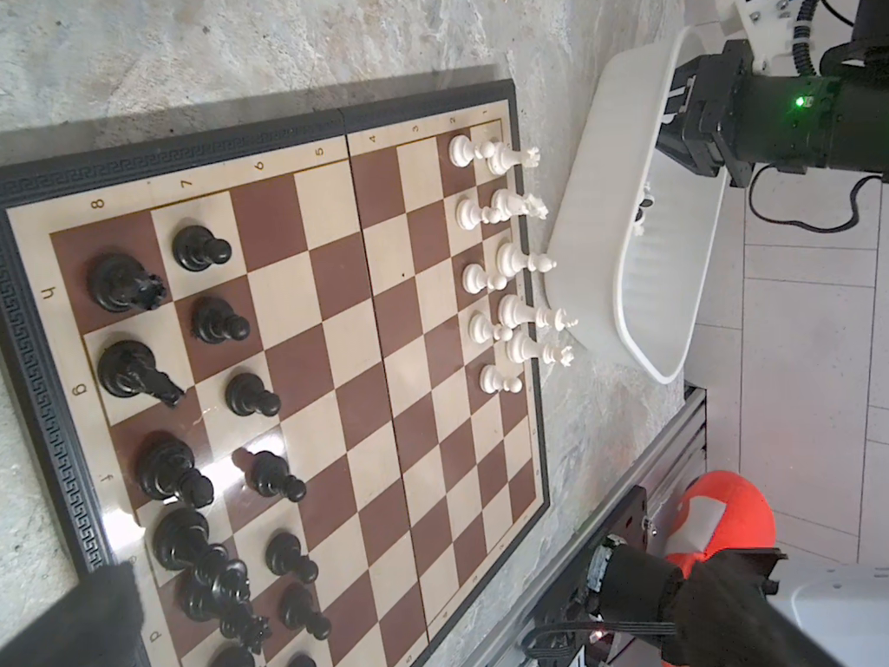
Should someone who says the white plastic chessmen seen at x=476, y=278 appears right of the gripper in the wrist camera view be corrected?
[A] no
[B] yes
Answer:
[A]
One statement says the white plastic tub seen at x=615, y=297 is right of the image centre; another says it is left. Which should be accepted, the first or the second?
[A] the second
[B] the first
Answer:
[B]
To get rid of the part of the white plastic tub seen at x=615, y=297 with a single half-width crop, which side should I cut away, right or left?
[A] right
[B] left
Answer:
[A]
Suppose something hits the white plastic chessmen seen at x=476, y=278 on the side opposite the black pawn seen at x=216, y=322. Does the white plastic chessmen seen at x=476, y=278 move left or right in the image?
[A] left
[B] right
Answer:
[A]
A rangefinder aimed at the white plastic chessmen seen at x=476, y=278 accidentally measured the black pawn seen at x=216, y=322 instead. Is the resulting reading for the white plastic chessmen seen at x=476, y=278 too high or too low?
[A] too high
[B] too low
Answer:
[B]
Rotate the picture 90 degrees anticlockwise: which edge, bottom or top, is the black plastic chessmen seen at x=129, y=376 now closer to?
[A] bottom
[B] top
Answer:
[A]
